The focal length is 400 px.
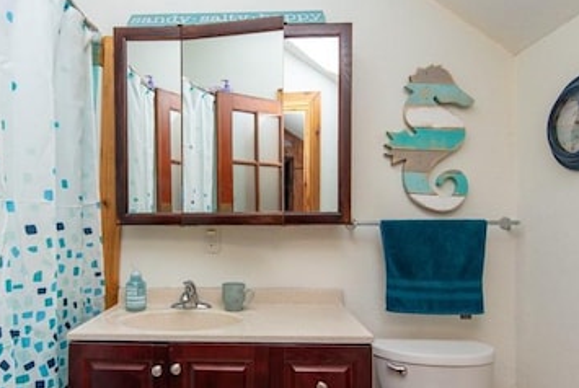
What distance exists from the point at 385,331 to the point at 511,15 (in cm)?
126

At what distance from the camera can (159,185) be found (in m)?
1.52

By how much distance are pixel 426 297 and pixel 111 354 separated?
1.12 m

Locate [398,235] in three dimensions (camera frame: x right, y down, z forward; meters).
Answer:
(0.40, 0.17, 1.56)

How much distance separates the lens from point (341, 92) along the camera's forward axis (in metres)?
1.56

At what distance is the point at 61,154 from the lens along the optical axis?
1.25 metres

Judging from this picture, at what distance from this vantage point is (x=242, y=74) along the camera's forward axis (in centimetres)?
154

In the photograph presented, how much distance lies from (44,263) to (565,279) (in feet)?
5.49

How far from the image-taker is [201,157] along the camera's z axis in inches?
60.4

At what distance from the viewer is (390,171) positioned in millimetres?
1673

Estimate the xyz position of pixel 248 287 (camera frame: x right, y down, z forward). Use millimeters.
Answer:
(-179, 391, 1583)

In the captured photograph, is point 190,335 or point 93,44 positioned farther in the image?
point 93,44

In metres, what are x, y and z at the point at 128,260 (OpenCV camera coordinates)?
(-0.68, 0.28, 1.56)

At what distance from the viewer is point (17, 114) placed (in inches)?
40.6

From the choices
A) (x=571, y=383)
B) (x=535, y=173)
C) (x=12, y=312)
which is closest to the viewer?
(x=12, y=312)

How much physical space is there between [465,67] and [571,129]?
0.48 metres

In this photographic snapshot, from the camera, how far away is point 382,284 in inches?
64.6

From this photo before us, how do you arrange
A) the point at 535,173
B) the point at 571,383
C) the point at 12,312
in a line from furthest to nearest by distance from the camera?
the point at 535,173
the point at 571,383
the point at 12,312

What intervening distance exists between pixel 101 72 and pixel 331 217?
1067mm

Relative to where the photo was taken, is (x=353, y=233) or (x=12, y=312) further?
(x=353, y=233)

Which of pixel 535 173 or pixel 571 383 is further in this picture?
pixel 535 173

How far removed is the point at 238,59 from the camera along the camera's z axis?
155 cm

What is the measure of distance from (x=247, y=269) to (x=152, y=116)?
720 millimetres
